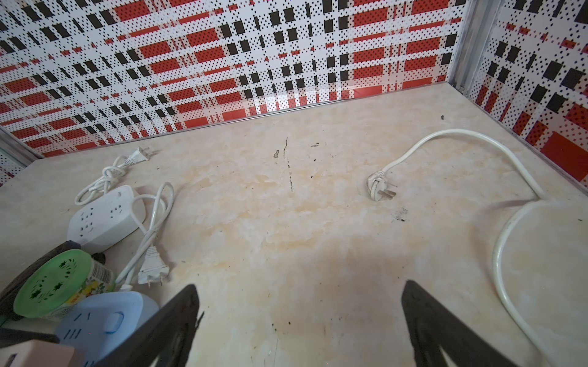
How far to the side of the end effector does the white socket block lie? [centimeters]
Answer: left: 29 centimetres
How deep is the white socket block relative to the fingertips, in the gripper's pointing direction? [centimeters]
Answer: about 19 centimetres
